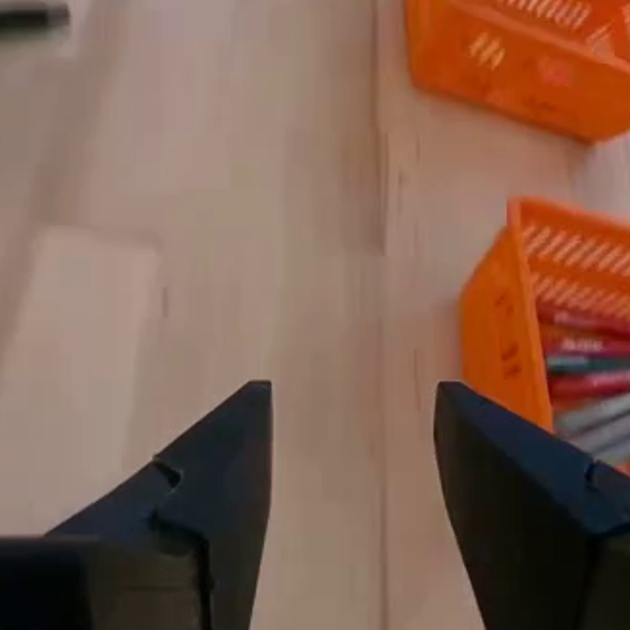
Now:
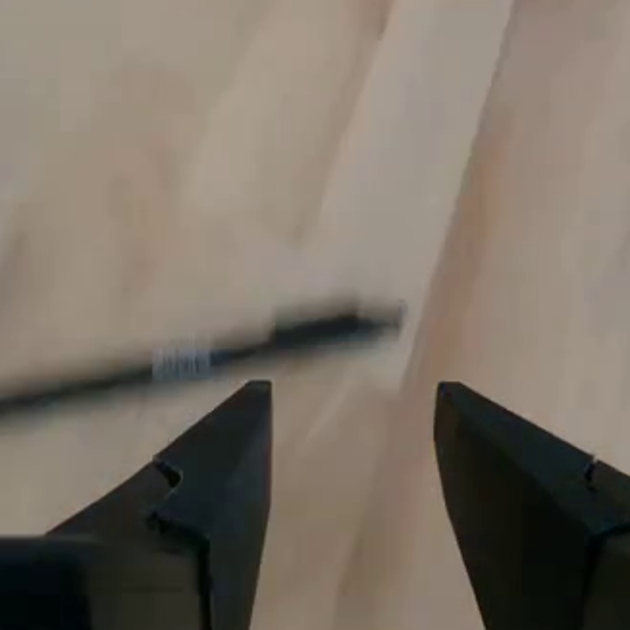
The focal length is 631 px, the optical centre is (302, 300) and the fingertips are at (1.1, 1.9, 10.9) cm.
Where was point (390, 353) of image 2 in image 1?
[63, 42]
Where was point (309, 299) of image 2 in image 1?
out of view
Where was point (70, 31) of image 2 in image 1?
out of view
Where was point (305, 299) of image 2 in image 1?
out of view
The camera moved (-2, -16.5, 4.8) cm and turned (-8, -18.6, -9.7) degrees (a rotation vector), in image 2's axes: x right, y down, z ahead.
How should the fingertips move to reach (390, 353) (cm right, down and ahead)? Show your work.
Same point in image 1: (63, 42)
Lens distortion: small
Without the rotation = (63, 42) rotated by (8, 18.6, 9.7) degrees = (323, -70)
Disparity in y = -70 - 353 = -423 px
Pixels from centre = -70 - 300 = -370 px
Depth = (focal length * move down - pixels from centre * move ahead) / disparity = (631 * (-16.5) - (-370) * 4.8) / (-423) = (-10411.5 - (-1776)) / (-423) = -8635.5 / (-423) = 20.4 cm
Right of the camera = (x - centre x) * depth / focal length = (390 - 302) * 20.4 / 631 = 2.8 cm
Down from the camera = (y - centre y) * depth / focal length = (353 - 300) * 20.4 / 631 = 1.7 cm
Offset = (right, down, depth) - fingertips = (2.8, 1.7, 20.4) - (1.1, 1.9, 10.9) = (1.7, -0.2, 9.5) cm
Between the fingers? no
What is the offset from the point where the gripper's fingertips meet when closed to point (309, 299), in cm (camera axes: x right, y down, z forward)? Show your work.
Same point in image 1: out of view, so can't triangulate
Depth ≈ 20.3 cm
Right of the camera = (x - centre x) * depth / focal length = (309 - 302) * 20.3 / 631 = 0.2 cm
Down from the camera = (y - centre y) * depth / focal length = (299 - 300) * 20.3 / 631 = 0.0 cm
Offset = (right, down, depth) - fingertips = (0.2, 0.0, 20.3) - (1.1, 1.9, 10.9) = (-0.9, -1.9, 9.4) cm
Between the fingers? no
